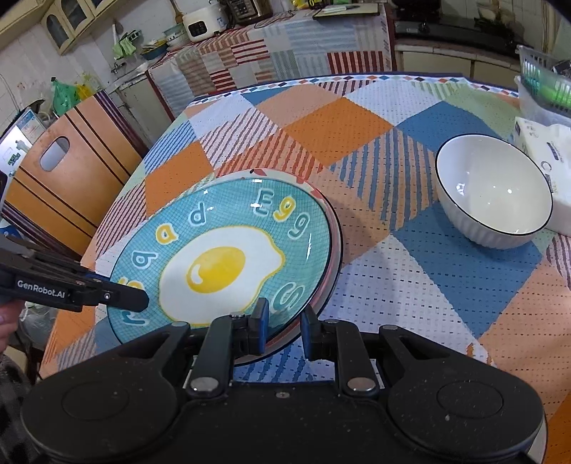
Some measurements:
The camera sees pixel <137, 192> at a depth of 42 cm.
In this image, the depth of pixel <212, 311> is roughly 19 cm.
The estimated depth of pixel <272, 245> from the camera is 20 cm.
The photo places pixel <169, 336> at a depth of 8 cm.
